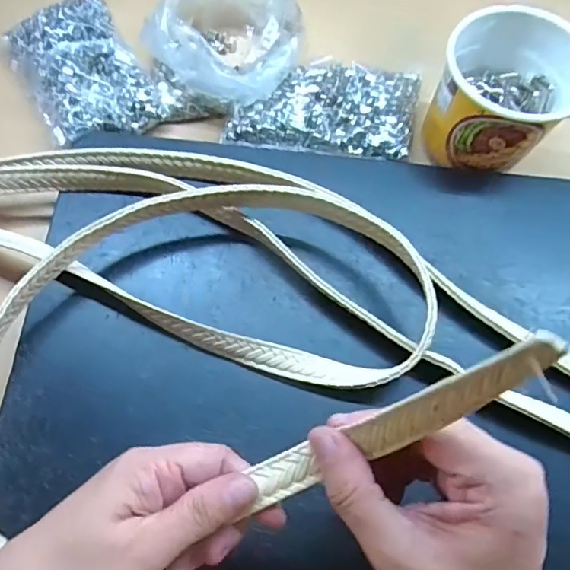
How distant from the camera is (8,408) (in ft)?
0.97

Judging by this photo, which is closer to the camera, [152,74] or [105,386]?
[105,386]

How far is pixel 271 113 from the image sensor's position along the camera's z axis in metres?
0.41

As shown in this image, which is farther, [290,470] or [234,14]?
[234,14]

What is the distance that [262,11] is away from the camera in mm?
463

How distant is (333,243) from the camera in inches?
14.59

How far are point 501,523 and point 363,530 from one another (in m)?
0.05

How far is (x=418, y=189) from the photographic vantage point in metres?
0.40

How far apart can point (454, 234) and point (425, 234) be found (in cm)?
2.2

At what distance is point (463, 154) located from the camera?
402mm

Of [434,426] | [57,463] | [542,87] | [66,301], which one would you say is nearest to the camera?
[434,426]

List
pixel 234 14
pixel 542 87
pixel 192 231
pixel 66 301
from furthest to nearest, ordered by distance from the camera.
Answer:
pixel 234 14, pixel 542 87, pixel 192 231, pixel 66 301

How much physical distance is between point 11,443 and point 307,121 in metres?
0.31

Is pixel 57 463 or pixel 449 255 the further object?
pixel 449 255

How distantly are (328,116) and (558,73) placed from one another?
15.8 centimetres

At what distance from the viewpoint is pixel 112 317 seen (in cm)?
32.9

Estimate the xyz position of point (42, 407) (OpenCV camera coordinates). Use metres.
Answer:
(-0.148, 0.075, 0.298)

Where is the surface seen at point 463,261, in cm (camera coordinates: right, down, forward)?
(12.0, -1.5, 37.6)

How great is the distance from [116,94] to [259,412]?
0.873 feet

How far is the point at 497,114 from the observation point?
1.206 feet

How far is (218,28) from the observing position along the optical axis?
0.47 meters

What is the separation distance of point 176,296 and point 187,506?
15.5cm

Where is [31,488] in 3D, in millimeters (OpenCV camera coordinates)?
(-145, 116, 275)
